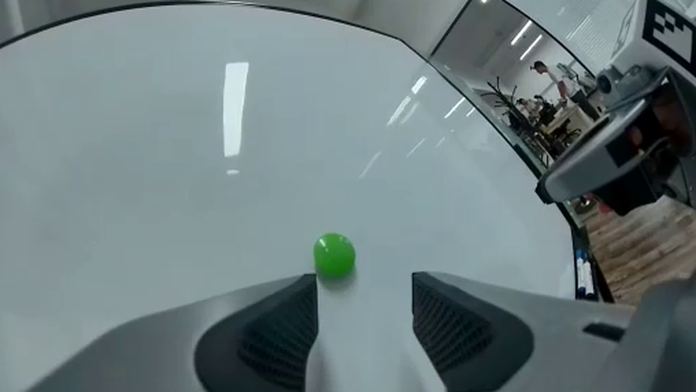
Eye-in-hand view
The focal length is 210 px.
How much is the width of the magnet? (in cm) Return JSON. Answer: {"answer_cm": 2.8}
What distance is the magnet from the camera at? (in cm) Return JSON. Answer: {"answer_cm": 13.2}
